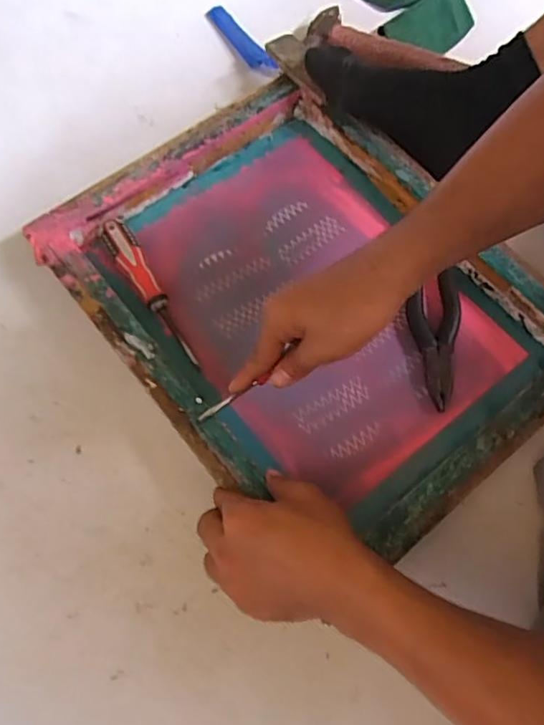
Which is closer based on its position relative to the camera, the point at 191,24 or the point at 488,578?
the point at 488,578

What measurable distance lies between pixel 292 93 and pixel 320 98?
0.04m

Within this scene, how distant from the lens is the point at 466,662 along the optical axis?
0.910 feet

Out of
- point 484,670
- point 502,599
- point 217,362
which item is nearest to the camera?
point 484,670

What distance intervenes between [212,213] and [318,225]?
0.369 feet

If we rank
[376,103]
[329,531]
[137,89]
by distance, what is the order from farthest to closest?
[137,89] > [376,103] > [329,531]

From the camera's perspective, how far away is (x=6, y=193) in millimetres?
583

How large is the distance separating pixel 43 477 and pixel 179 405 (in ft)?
0.45

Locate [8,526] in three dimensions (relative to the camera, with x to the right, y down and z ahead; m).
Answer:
(-0.221, 0.139, 0.439)

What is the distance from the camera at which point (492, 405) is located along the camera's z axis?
0.48m

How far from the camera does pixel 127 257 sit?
0.52 m

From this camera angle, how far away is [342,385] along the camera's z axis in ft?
1.61

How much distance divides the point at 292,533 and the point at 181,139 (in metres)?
0.42

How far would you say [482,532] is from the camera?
1.473 feet

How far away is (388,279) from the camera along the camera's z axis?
0.36 m

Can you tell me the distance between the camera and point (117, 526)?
440 millimetres

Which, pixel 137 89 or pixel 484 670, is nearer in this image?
pixel 484 670

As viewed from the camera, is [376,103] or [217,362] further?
[376,103]

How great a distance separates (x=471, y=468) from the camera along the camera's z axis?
0.42 meters

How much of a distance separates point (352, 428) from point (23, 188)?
431 mm

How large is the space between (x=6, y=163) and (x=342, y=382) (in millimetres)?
437

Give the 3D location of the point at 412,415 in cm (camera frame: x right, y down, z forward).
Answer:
(13.1, 5.1, 47.8)

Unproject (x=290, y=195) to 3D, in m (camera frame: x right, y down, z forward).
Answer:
(0.021, -0.176, 0.578)
